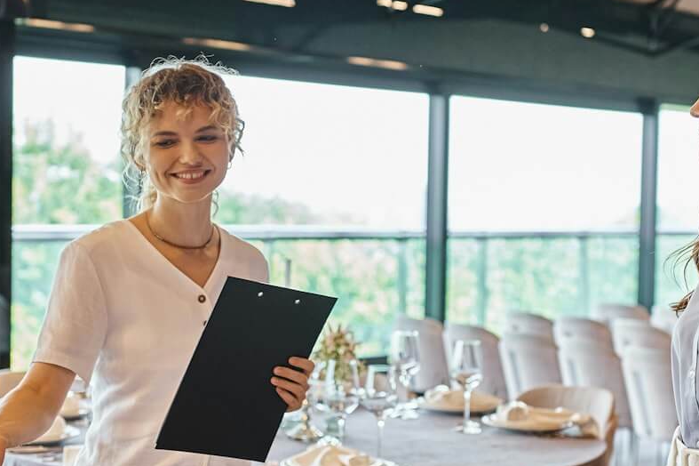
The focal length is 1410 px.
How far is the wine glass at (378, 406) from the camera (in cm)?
453.5
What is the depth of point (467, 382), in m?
4.949
